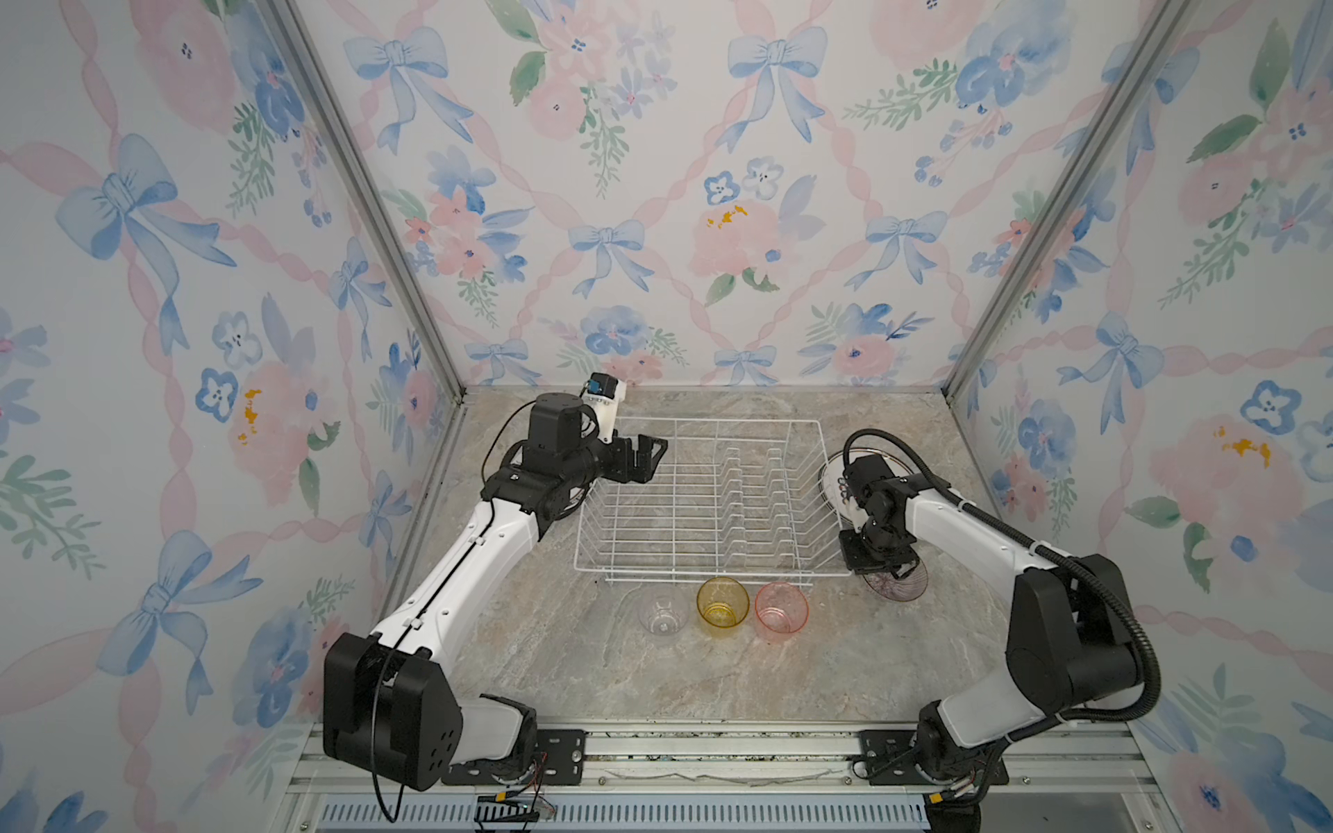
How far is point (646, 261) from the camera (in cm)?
101.4
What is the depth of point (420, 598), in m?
0.46
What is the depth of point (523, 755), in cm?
66.5
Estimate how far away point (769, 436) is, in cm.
114.3
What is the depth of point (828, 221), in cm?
95.6
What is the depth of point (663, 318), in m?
1.12
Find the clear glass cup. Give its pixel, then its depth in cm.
(620, 541), 97.1 cm
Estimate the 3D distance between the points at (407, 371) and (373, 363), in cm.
13.3
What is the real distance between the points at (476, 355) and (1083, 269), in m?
1.19
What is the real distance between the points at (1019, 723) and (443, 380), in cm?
119.6
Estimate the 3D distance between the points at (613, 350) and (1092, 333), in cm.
89.0
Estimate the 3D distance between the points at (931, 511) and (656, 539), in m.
0.52
